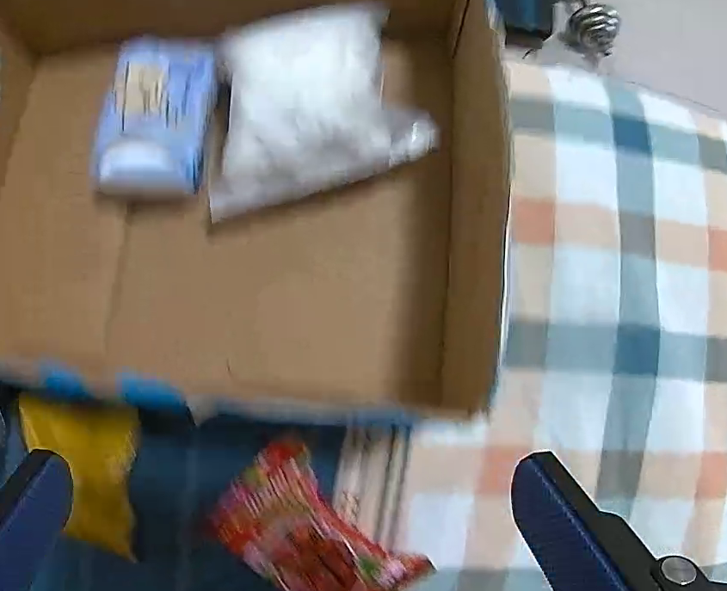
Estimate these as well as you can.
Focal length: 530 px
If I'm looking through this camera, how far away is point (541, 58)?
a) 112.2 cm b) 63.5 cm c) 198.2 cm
a) 112.2 cm
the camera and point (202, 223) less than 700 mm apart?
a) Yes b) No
a) Yes
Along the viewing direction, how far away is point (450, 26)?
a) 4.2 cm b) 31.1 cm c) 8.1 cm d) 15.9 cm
b) 31.1 cm
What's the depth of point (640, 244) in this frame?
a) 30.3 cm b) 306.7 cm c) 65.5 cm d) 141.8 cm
a) 30.3 cm
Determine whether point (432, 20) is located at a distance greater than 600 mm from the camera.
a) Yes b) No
b) No
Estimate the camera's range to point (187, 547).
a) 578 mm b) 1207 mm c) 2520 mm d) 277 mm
d) 277 mm
